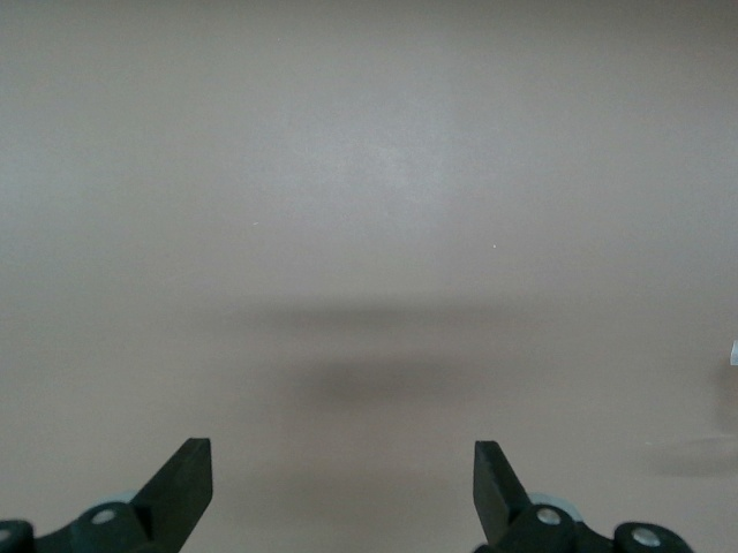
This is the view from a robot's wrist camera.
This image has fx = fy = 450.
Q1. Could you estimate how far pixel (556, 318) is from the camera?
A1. Looks like 51.7 cm.

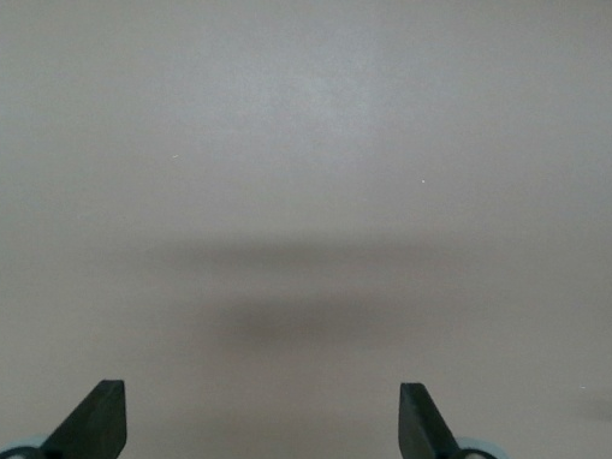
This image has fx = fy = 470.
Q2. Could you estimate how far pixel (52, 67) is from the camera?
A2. Looks like 48.7 cm.

